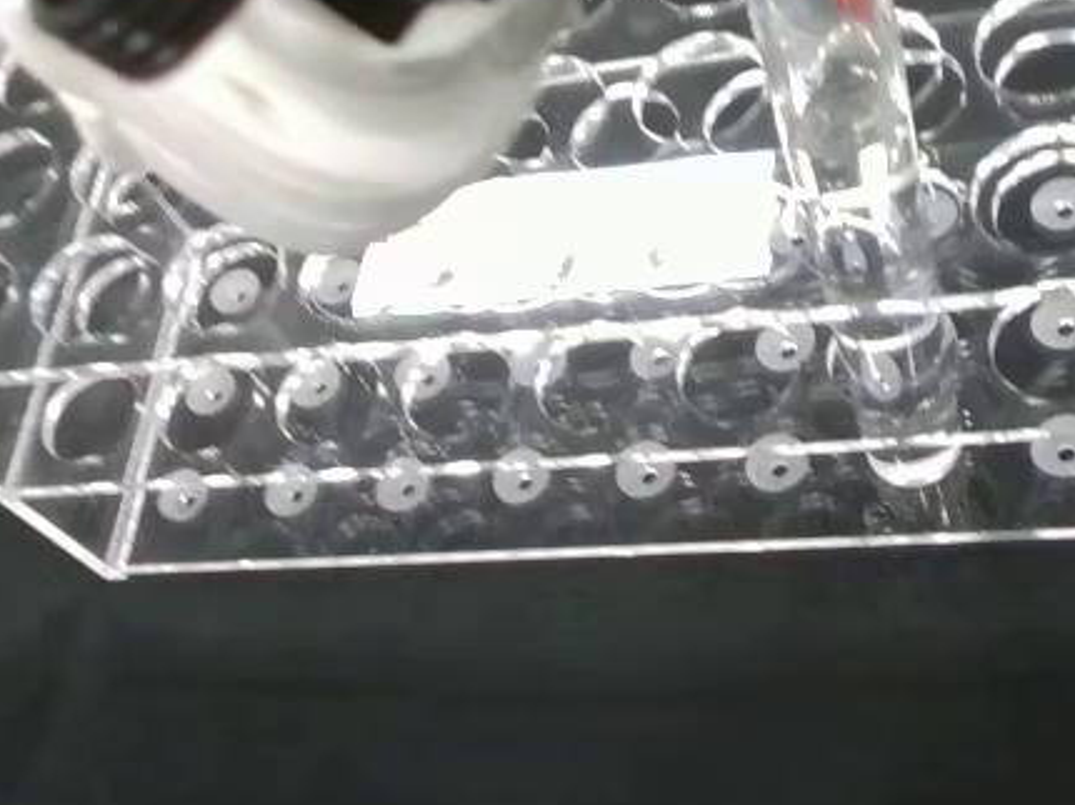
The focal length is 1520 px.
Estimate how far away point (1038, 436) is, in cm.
23.9
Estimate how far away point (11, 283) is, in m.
0.248
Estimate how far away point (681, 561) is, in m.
0.263
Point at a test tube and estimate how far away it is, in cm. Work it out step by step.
Location: (828, 33)
Endpoints: (786, 150), (910, 122)
Apparent span = √((910 − 786)² + (150 − 122)²) = 127 px
True span ≈ 1.6 cm
Distance from the camera = focal length × true span / apparent span = 1520 × 1.6 / 127 = 19.1 cm
